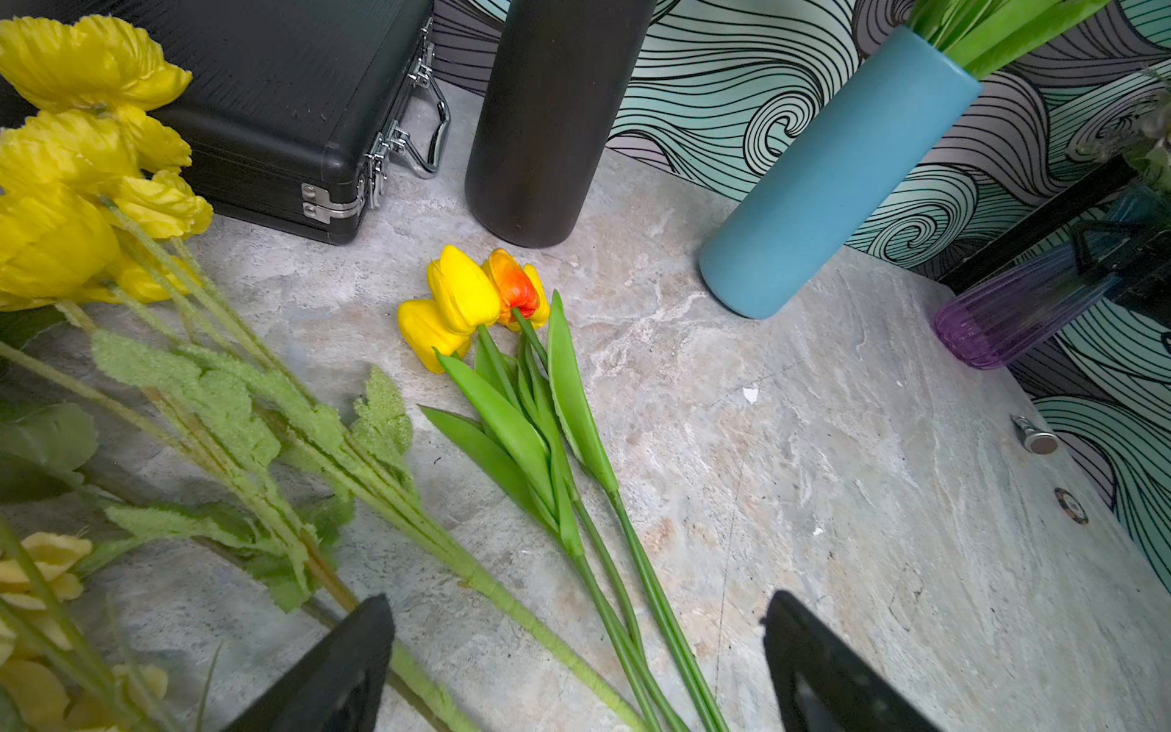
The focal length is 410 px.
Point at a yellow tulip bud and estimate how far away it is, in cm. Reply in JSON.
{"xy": [465, 296], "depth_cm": 22.5}
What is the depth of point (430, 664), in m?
0.19
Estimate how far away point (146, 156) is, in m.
0.20
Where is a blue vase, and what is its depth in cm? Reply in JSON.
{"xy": [909, 93], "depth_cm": 27.6}
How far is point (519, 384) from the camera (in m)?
0.25
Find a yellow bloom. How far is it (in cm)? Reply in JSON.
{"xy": [128, 77], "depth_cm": 18.3}
